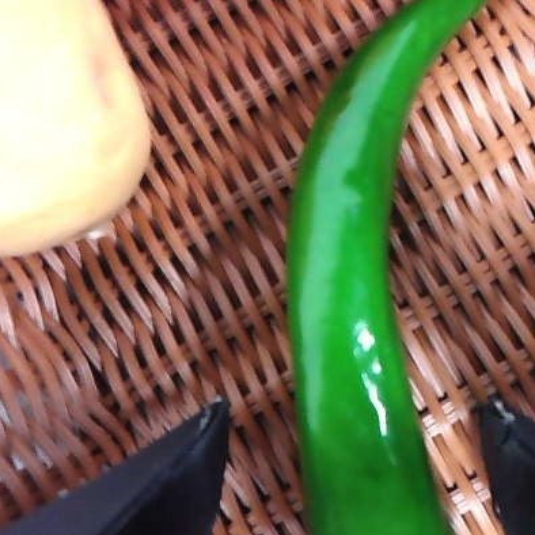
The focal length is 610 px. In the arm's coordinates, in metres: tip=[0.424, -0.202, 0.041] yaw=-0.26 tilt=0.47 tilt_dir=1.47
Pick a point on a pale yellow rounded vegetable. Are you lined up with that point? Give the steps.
Pale yellow rounded vegetable: pixel (15, 110)
Where the gripper would land: (356, 418)
Error right in the image ≈ -0.055 m
Error up in the image ≈ 0.056 m
Image right, in the arm's axes = (cos(yaw), sin(yaw)) = (cos(-0.26), sin(-0.26)) = (0.966, -0.257)
Image up, in the arm's axes = (-sin(yaw), cos(yaw)) = (0.257, 0.966)
Move = error right × image right + error up × image up = -0.055 × (0.966, -0.257) + 0.056 × (0.257, 0.966) = (-0.039, 0.068) m
New position = tip + move = (0.424, -0.202) + (-0.039, 0.068) = (0.385, -0.134) m
Length of the move = √((-0.039)² + 0.068²) = 0.078 m
Lined up (within 0.02 m)? 0.078 ≥ 0.02, so no
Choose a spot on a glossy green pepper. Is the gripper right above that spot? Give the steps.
Glossy green pepper: pixel (352, 333)
Where the gripper would land: (356, 418)
Error right in the image ≈ 0.000 m
Error up in the image ≈ 0.018 m
Image right, in the arm's axes = (cos(yaw), sin(yaw)) = (cos(-0.26), sin(-0.26)) = (0.966, -0.257)
Image up, in the arm's axes = (-sin(yaw), cos(yaw)) = (0.257, 0.966)
Move = error right × image right + error up × image up = 0.000 × (0.966, -0.257) + 0.018 × (0.257, 0.966) = (0.005, 0.017) m
New position = tip + move = (0.424, -0.202) + (0.005, 0.017) = (0.429, -0.185) m
Length of the move = √(0.005² + 0.017²) = 0.018 m
Lined up (within 0.02 m)? 0.018 < 0.02, so yes
